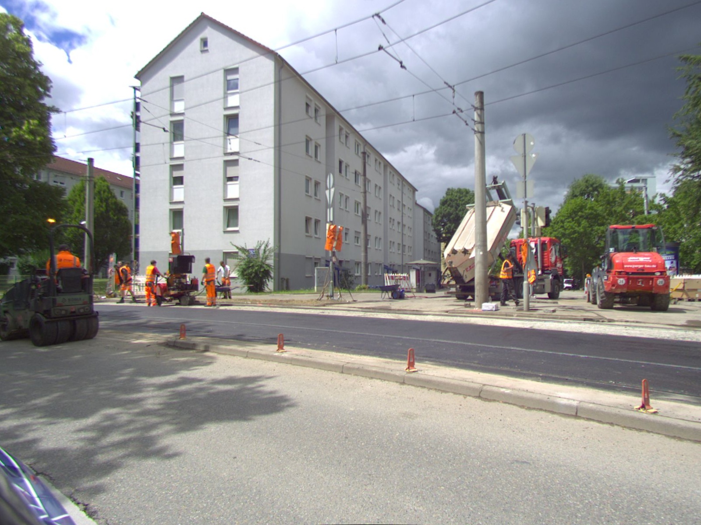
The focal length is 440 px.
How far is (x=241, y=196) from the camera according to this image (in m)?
26.7

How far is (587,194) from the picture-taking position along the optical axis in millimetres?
59953

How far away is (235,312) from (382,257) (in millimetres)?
34711

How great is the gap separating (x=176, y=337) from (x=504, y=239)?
43.8 feet

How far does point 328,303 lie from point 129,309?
740cm

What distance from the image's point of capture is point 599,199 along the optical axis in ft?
170

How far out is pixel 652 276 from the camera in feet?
40.0

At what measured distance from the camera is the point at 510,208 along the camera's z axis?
1864 cm

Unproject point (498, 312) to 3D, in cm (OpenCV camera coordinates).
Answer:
(428, 141, 1246)

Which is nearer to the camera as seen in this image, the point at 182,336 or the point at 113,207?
the point at 182,336

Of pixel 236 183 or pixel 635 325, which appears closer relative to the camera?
pixel 635 325

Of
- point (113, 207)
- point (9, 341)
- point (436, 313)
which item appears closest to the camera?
point (9, 341)

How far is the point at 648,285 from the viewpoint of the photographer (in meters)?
12.3

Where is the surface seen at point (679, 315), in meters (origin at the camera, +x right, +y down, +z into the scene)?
(9.03, 1.41, 11.58)

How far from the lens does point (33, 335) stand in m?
8.95

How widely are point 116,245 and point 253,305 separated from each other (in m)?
47.1

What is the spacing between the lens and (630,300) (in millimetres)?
16097

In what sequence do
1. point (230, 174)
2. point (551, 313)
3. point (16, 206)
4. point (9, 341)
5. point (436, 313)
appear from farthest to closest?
point (16, 206) → point (230, 174) → point (436, 313) → point (551, 313) → point (9, 341)

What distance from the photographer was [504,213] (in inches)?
727

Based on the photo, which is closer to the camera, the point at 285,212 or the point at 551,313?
the point at 551,313

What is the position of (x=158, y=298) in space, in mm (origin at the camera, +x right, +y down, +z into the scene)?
(-7495, 1351, 17528)

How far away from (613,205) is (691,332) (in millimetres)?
48183

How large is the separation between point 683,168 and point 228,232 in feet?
112
